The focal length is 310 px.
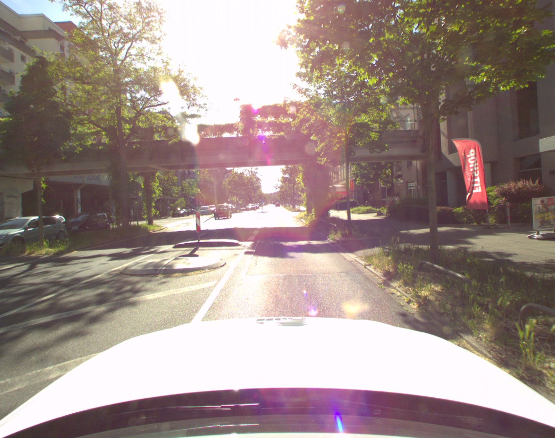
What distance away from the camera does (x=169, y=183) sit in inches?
2369

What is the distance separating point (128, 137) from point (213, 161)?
19.0ft

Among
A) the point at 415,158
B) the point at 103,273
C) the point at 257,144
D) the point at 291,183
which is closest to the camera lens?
the point at 103,273

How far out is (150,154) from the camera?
21676 millimetres

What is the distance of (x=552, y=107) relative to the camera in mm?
11842

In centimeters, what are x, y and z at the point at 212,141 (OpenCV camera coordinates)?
(-461, -552, 2187)

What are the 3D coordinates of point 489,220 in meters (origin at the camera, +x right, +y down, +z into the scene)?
(8.51, 0.04, 12.52)

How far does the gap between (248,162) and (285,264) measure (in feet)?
63.7

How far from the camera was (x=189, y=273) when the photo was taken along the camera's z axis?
6.88 meters

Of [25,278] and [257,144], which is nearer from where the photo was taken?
[25,278]

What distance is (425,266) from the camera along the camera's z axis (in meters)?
5.89

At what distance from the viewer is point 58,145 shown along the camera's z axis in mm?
11767

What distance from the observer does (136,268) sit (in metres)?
7.12

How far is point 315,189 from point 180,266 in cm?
1534

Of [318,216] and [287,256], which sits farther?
[318,216]

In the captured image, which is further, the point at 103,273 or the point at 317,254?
the point at 317,254

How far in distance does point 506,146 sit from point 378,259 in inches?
474

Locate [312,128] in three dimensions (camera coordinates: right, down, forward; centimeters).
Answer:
(139, -359, 1230)

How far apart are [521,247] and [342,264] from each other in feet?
14.4

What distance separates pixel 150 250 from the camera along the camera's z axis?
11292 mm

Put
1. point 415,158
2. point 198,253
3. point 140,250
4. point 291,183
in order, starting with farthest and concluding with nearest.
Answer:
point 291,183, point 415,158, point 140,250, point 198,253

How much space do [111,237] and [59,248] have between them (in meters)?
2.93

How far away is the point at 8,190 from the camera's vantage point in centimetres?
2433
